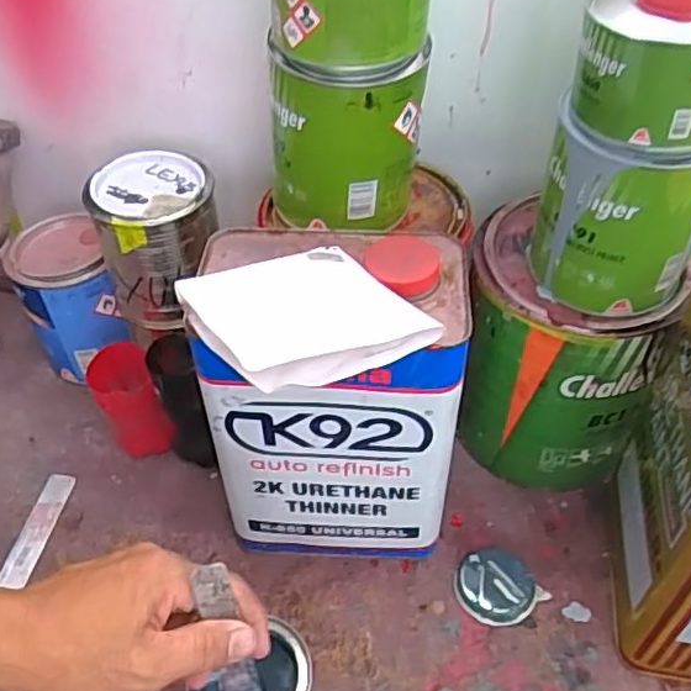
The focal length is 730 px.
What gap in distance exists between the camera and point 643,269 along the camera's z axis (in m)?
0.490

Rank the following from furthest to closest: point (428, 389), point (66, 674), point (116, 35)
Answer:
point (116, 35) > point (428, 389) > point (66, 674)

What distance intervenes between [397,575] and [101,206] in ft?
1.216

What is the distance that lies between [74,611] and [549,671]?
34.8 cm

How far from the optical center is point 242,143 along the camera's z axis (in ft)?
2.273

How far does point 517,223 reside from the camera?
58.4 centimetres

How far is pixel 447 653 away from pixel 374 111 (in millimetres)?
386

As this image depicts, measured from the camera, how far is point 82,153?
0.706 metres

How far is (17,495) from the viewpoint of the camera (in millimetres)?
634

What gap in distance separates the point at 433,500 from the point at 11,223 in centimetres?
47.1

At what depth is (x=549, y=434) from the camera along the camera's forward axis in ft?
1.893

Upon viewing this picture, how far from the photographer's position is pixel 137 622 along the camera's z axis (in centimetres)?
35.3

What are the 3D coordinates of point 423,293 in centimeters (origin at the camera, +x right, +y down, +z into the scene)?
(4.7, -3.1, 43.7)

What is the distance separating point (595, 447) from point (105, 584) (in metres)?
0.402

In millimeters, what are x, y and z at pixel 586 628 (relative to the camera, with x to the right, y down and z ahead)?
(182, 214, 548)

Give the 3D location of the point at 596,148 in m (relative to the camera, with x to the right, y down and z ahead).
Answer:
(0.149, -0.117, 0.437)

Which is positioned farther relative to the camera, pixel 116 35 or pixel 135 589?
pixel 116 35

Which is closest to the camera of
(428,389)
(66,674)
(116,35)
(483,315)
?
(66,674)

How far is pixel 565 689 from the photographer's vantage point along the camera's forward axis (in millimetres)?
518

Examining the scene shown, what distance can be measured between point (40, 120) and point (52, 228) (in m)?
0.104

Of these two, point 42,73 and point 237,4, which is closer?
point 237,4

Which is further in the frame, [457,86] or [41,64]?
[41,64]

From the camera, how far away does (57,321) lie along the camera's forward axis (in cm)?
66.1
